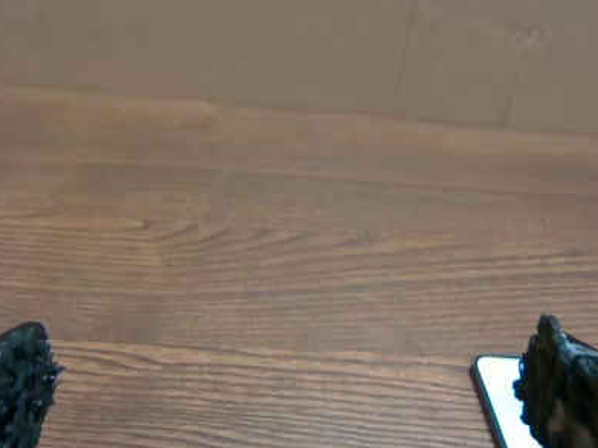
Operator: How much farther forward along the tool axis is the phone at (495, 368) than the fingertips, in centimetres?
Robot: approx. 14.7 cm
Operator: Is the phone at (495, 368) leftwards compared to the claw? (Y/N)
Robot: N
